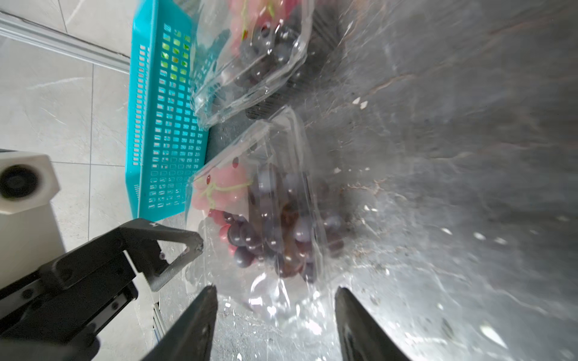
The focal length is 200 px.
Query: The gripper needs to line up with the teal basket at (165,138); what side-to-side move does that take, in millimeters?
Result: It comes to 174 millimeters left.
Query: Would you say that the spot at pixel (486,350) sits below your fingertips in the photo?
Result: Yes.
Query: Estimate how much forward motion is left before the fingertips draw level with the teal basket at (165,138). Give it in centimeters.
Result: 23.9 centimeters more.
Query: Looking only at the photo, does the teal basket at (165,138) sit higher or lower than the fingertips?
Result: The teal basket at (165,138) is higher in the photo.
